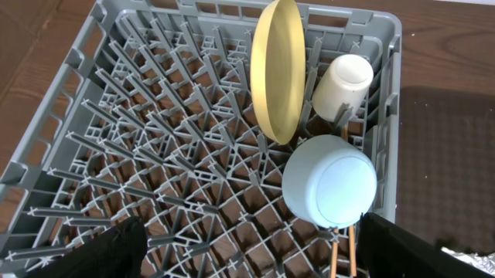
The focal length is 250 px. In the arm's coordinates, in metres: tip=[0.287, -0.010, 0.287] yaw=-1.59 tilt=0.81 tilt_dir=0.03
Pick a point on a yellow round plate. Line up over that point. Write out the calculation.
Yellow round plate: pixel (277, 54)
Going straight down, the gripper lands at: (259, 231)
Error right in the picture ≈ 0.028 m
Error up in the picture ≈ 0.231 m
Picture right, in the arm's axes = (cos(yaw), sin(yaw)) = (cos(-1.59), sin(-1.59)) = (-0.019, -1.000)
Picture up, in the arm's axes = (-sin(yaw), cos(yaw)) = (1.000, -0.019)
Move = error right × picture right + error up × picture up = 0.028 × (-0.019, -1.000) + 0.231 × (1.000, -0.019) = (0.230, -0.032) m
Target = tip + move = (0.287, -0.010) + (0.230, -0.032) = (0.517, -0.042) m
Distance to move = √(0.230² + (-0.032)²) = 0.232 m
Lined up before the move (within 0.02 m)? 0.232 ≥ 0.02, so no
